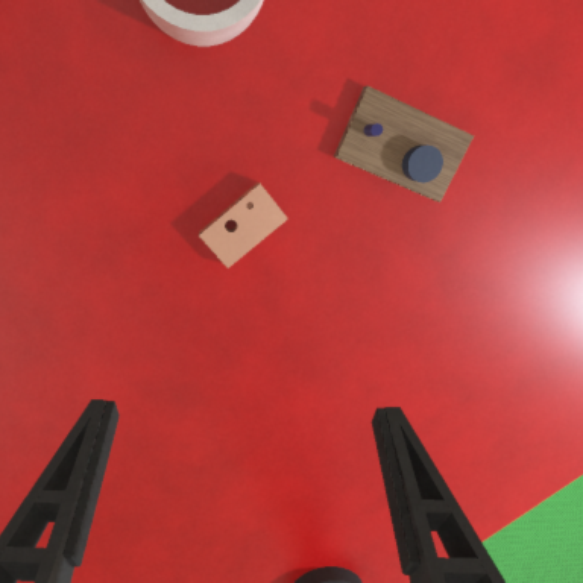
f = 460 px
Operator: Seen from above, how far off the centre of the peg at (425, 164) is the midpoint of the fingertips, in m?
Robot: Approx. 0.166 m
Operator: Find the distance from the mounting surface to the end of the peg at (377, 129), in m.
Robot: Approx. 0.017 m
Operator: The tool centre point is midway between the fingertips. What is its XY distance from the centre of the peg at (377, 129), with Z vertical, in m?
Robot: Approx. 0.139 m
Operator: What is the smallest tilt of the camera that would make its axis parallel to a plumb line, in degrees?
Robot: Approx. 21 deg
